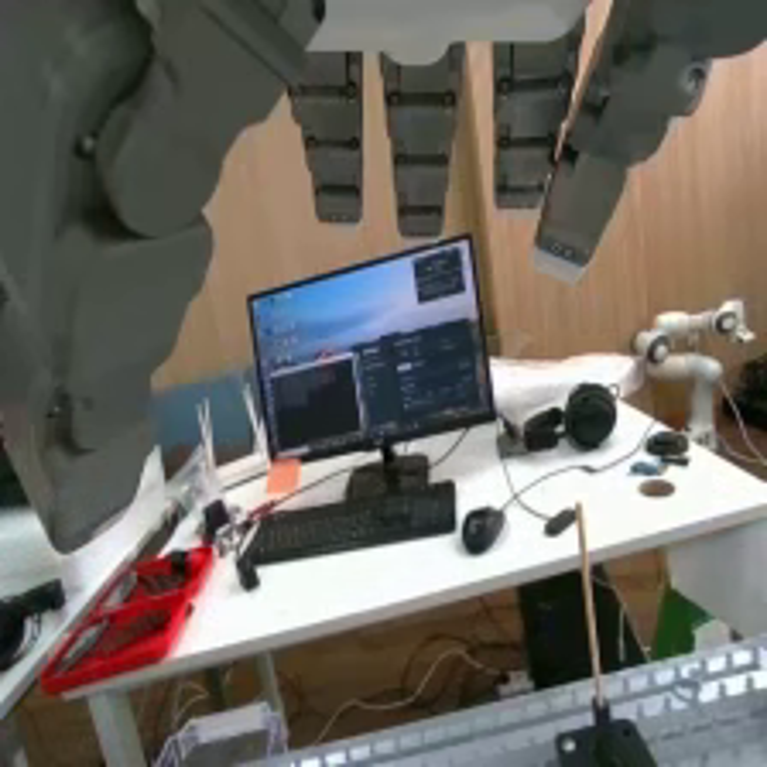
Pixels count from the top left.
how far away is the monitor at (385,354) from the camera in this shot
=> 109 cm
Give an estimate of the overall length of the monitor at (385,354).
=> 53 cm
